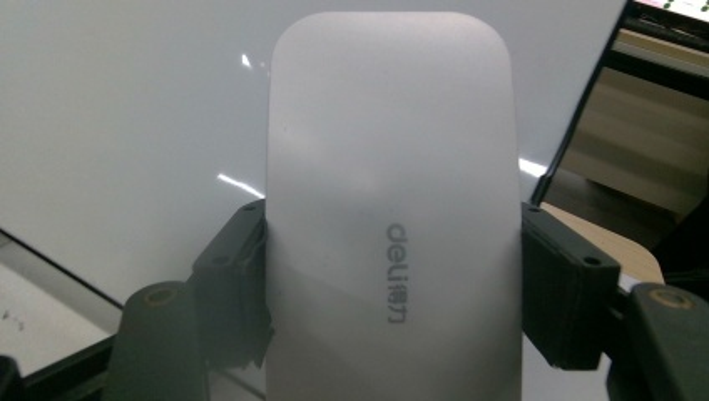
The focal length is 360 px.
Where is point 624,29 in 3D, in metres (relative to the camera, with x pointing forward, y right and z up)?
(1.160, 0.870, 0.550)

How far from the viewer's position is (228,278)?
6.9 cm

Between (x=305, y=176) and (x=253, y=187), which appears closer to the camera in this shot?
(x=305, y=176)

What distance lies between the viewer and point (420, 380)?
0.268ft

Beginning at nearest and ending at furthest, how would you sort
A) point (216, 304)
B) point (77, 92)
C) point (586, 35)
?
point (216, 304) → point (586, 35) → point (77, 92)

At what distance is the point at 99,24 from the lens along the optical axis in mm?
210

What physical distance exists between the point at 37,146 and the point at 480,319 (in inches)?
9.93

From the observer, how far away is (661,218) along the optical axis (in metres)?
1.372

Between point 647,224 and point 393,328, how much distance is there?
5.706 ft

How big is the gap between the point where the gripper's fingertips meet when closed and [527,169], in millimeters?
84

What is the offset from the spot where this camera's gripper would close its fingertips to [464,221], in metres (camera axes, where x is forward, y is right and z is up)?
(-0.029, 0.016, 0.002)

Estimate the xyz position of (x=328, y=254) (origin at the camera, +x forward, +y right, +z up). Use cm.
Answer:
(8.3, -0.6, -1.2)

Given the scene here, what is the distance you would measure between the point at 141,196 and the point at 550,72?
8.29 inches

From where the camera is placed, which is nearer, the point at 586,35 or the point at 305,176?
the point at 305,176

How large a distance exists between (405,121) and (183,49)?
16.8cm

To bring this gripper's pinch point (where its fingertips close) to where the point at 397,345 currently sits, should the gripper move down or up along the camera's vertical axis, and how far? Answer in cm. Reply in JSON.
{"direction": "down", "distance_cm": 2.6}

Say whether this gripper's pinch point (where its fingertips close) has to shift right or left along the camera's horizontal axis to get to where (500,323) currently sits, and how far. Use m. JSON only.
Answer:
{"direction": "right", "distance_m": 0.025}

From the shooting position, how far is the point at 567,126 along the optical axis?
157 millimetres

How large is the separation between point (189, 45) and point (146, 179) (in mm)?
77

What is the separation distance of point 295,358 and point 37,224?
206 millimetres

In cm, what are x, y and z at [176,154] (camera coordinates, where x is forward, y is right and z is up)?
(19.1, -9.4, 2.4)

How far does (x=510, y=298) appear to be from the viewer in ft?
0.274

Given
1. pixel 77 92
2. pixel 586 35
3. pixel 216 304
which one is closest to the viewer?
pixel 216 304

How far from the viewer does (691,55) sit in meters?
1.099

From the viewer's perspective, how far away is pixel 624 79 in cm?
116.9

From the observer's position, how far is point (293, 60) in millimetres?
89
